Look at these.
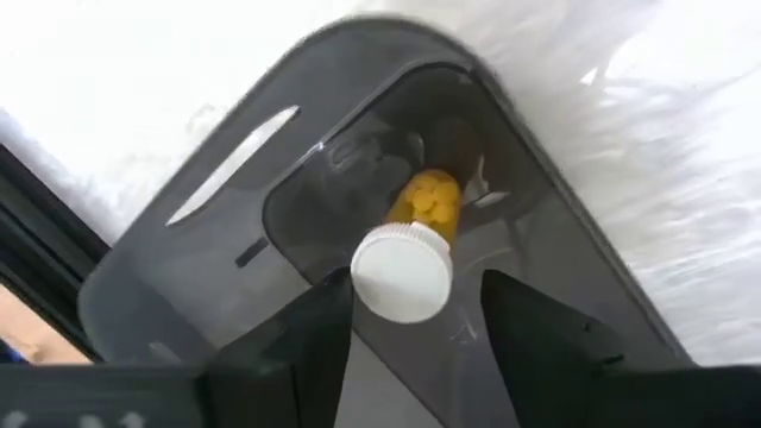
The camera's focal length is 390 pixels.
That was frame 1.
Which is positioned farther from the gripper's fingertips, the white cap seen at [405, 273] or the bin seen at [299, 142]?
The bin
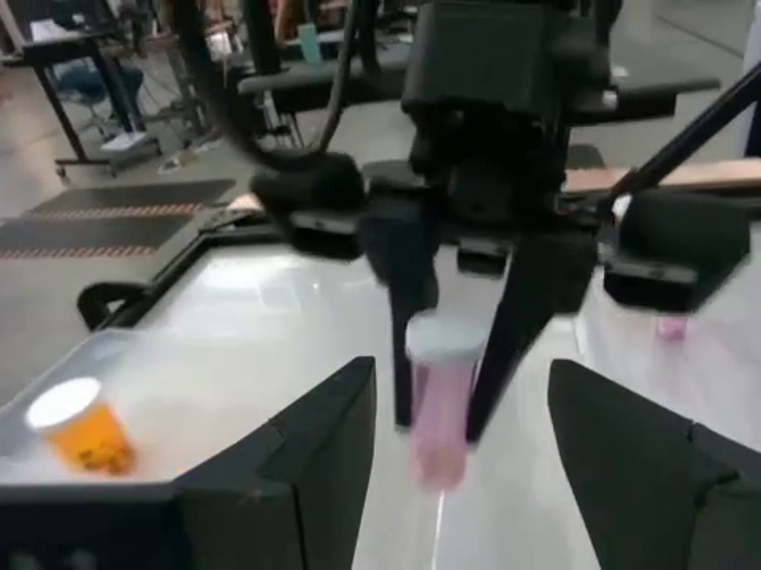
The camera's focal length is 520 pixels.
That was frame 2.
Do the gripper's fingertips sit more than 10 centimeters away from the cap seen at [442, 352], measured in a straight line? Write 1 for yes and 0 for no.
0
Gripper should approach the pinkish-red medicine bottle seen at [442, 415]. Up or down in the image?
Down
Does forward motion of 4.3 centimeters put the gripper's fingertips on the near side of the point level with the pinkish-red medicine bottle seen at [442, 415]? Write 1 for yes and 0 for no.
1
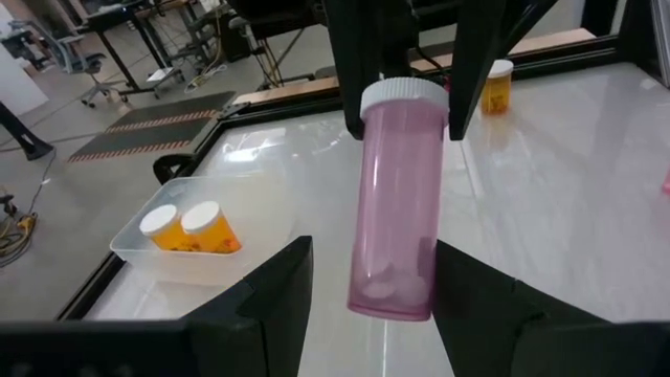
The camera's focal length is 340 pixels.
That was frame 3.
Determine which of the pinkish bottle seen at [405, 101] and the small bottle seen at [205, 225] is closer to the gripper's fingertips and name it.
The pinkish bottle
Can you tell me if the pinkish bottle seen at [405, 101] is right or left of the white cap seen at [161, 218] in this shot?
Right
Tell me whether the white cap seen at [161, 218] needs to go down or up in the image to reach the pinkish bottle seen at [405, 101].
Up
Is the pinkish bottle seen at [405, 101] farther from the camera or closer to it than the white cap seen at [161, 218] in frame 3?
Closer
